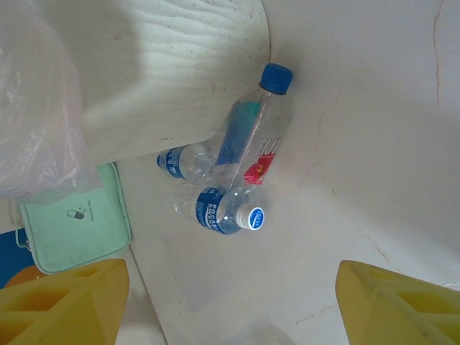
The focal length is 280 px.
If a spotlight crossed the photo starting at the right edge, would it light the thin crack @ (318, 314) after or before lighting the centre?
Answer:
Before
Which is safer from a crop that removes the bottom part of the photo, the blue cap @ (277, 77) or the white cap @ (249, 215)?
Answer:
The blue cap
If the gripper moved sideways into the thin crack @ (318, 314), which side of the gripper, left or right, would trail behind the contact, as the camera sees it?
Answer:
Left
